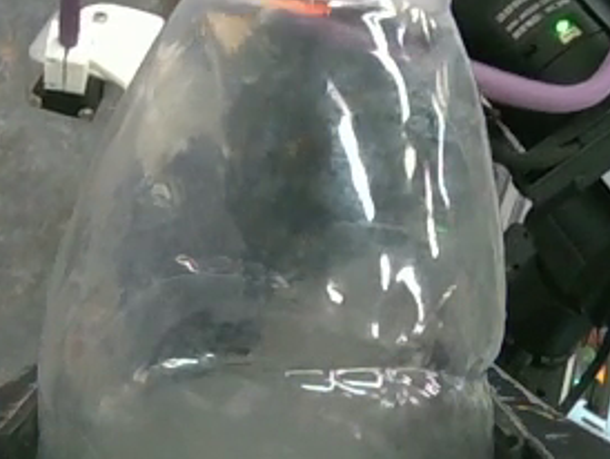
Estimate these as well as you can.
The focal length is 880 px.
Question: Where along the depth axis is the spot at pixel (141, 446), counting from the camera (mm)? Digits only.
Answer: 84

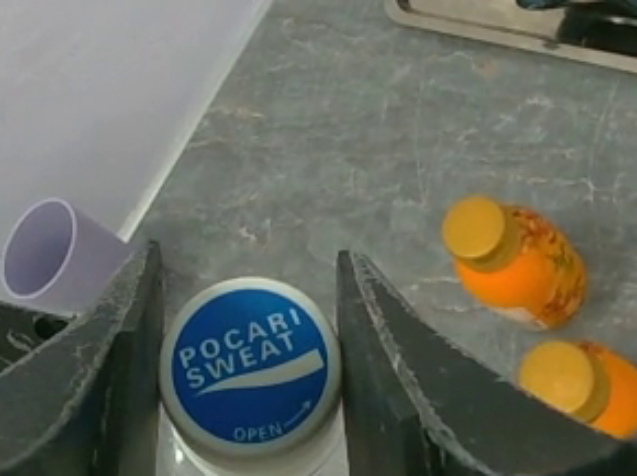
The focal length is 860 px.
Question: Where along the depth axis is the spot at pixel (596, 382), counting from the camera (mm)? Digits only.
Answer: 441

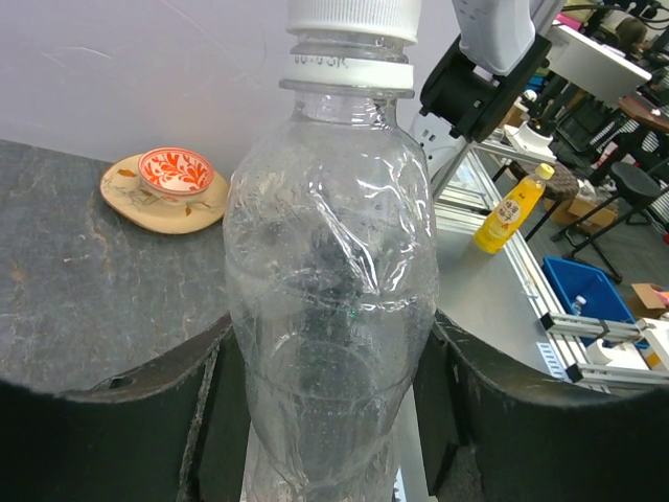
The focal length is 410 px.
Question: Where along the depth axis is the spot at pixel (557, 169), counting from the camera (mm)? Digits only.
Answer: 1836

